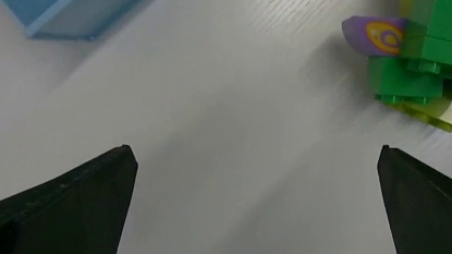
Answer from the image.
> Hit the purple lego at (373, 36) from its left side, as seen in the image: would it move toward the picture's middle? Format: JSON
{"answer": "no"}
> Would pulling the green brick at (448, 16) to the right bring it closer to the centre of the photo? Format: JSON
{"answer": "no"}
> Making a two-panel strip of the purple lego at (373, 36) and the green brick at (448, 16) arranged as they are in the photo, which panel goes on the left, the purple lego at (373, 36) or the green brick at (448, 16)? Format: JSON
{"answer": "the purple lego"}
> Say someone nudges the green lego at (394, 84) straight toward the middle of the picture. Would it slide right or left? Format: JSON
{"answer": "left"}
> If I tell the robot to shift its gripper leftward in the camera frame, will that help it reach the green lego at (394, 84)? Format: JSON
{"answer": "no"}
